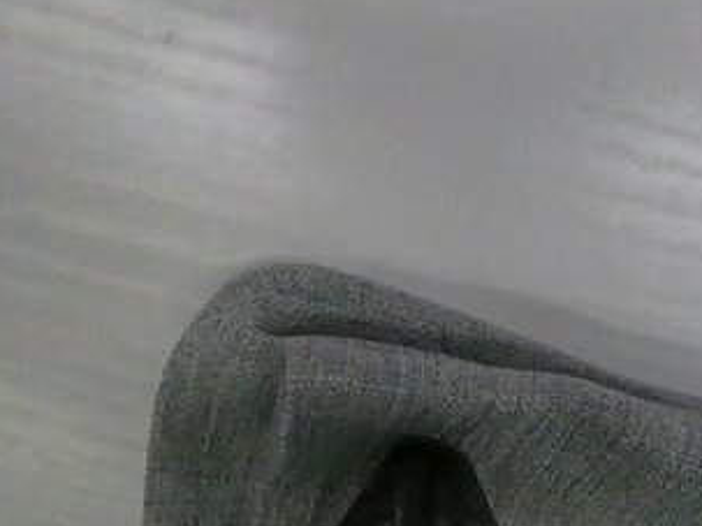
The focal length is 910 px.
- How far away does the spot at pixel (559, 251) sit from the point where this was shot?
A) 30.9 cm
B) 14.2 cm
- B
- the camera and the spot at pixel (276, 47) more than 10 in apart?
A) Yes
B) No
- B
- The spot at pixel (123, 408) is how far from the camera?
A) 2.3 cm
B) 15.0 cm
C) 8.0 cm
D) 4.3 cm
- B
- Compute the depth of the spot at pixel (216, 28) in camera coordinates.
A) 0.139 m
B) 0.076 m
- A
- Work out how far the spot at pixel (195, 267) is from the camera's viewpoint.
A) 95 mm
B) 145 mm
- B
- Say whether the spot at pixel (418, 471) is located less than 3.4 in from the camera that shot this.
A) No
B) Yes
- A
